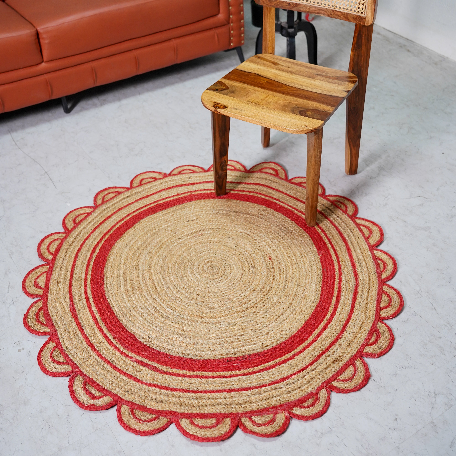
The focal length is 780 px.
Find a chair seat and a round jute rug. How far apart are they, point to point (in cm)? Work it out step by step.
Chair seat: at (279, 93), depth ≈ 255.5 cm
Round jute rug: at (212, 301), depth ≈ 253.1 cm
Gap across the image ≈ 71.5 cm
Depth gap = 255.5 - 253.1 = 2.4 cm
Distance = √(gap across the image² + depth gap²) = √(71.5² + 2.4²) = 71.5 cm
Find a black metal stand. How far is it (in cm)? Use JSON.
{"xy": [290, 34], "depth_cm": 339.0}
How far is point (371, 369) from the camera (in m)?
2.34
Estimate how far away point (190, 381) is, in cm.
232.4
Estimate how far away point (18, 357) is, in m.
2.40
